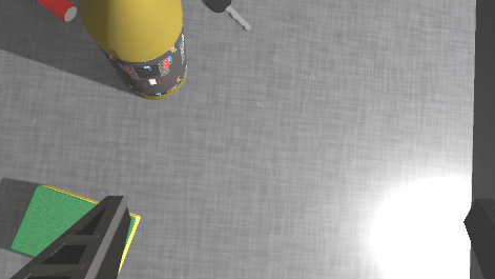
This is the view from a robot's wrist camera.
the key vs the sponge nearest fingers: the sponge
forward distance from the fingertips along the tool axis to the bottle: 16.5 centimeters
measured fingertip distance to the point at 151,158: 31.3 centimeters
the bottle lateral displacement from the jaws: left: 8.6 centimeters
